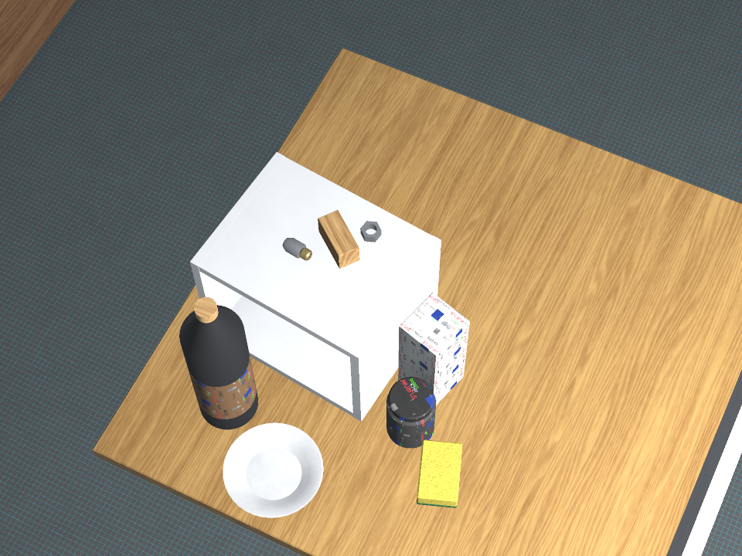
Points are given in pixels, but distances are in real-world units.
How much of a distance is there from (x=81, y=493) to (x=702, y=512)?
55.15 inches

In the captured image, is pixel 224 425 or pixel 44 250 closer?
pixel 224 425

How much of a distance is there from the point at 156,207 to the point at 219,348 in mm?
1165

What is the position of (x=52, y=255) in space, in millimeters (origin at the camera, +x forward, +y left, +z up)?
(2944, 658, 47)

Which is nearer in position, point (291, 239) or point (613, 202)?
point (291, 239)

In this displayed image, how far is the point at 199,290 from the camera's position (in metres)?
2.051

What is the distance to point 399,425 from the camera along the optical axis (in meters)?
2.013

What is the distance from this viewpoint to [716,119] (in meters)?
3.089

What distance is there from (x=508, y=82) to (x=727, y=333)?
113.0 centimetres

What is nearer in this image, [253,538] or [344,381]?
[344,381]

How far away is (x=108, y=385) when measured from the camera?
110.35 inches

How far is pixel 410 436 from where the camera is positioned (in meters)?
2.037

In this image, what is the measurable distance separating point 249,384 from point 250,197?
268mm

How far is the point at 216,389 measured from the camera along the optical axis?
1971 mm

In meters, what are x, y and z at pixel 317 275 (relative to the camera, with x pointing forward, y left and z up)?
(1.970, 0.074, 0.004)

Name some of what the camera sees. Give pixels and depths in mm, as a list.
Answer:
- plate [273, 470]: 2065 mm
- box [433, 345]: 1954 mm

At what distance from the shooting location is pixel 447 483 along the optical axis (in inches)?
79.76

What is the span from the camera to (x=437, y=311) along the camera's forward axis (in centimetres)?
197.9
